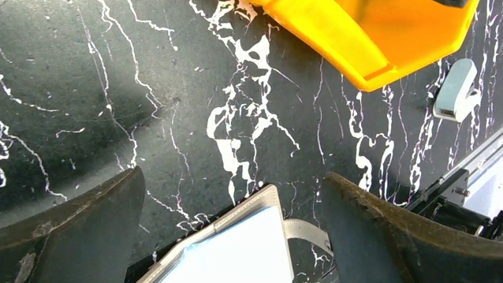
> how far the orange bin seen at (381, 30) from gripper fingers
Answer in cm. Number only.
17.6
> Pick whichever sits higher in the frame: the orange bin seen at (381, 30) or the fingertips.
the orange bin seen at (381, 30)
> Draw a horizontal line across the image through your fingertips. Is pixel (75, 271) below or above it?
below
